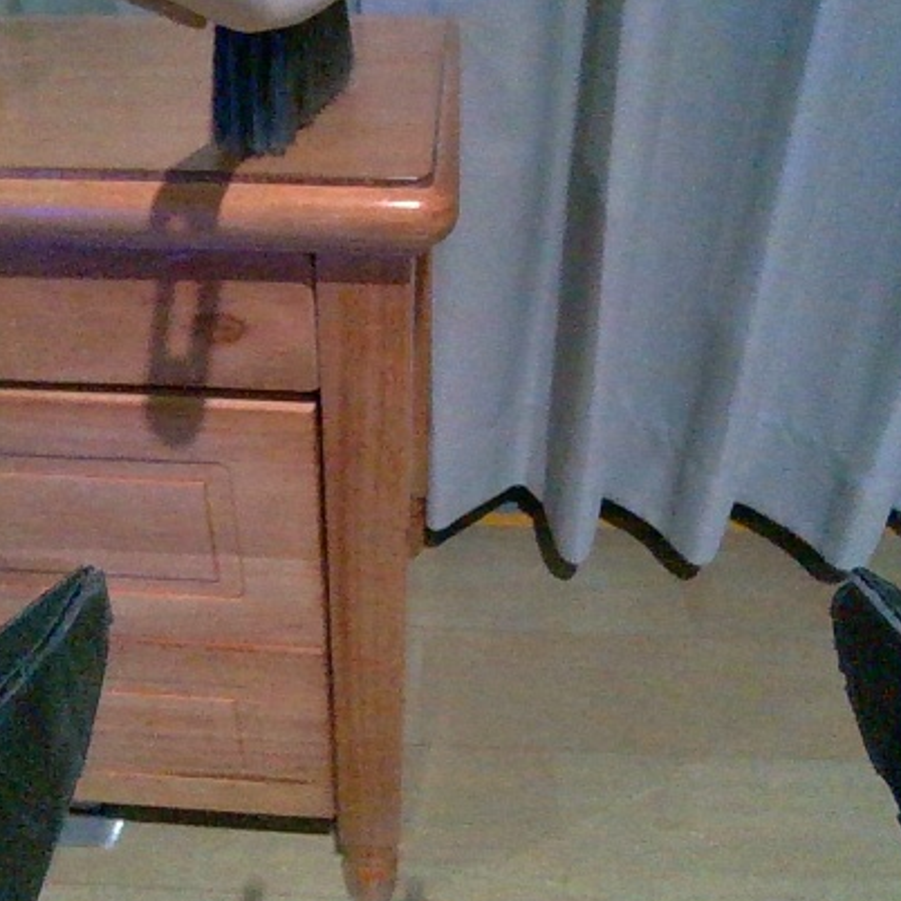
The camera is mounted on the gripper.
For alignment with the wooden nightstand, the direction of travel is left.
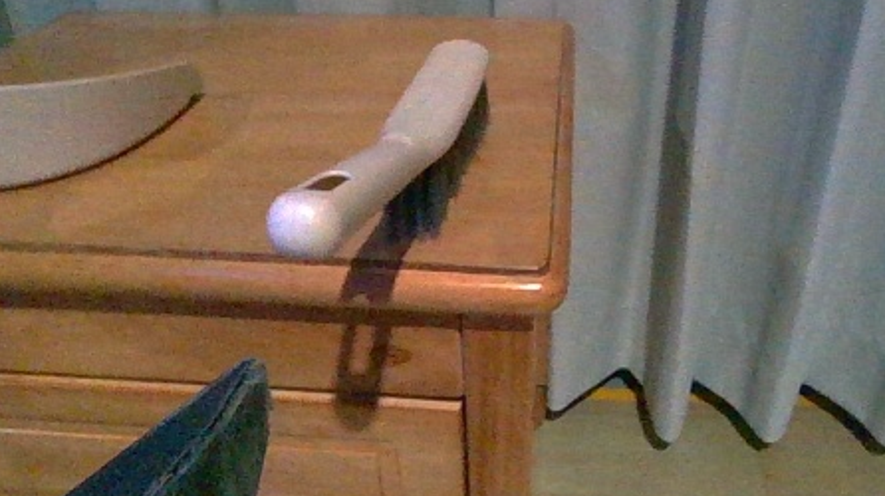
For alignment with the small black-bristled brush, the direction of travel is left.
